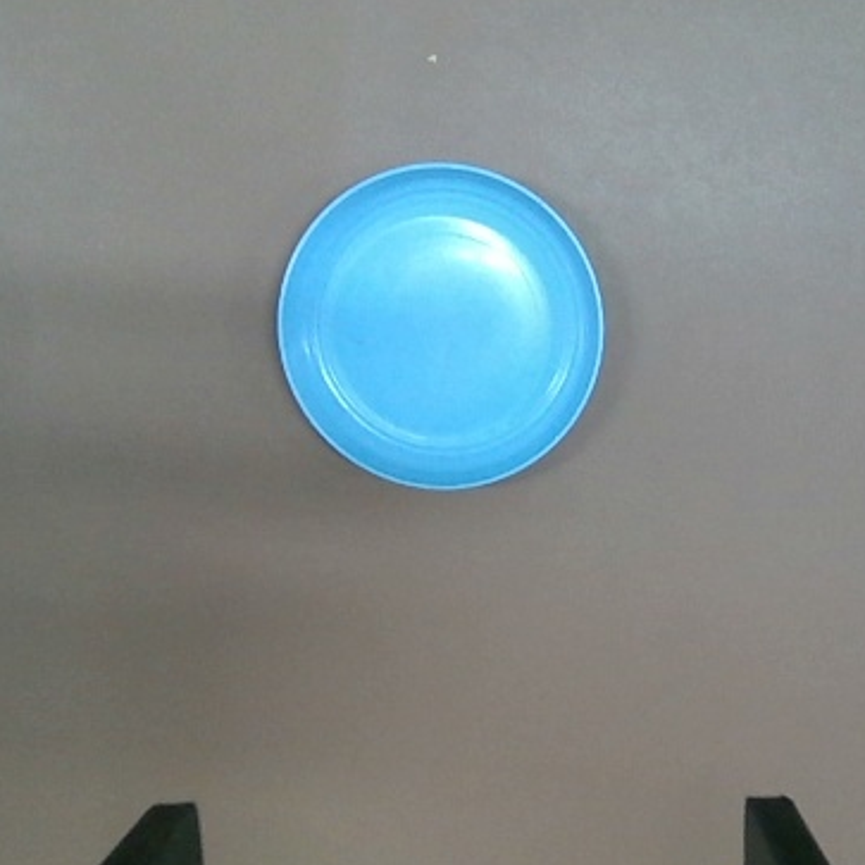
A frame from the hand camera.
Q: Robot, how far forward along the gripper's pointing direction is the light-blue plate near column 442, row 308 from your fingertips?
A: Around 42.2 cm
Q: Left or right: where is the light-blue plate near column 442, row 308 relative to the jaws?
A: Left
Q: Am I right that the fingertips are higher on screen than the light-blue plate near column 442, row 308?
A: No
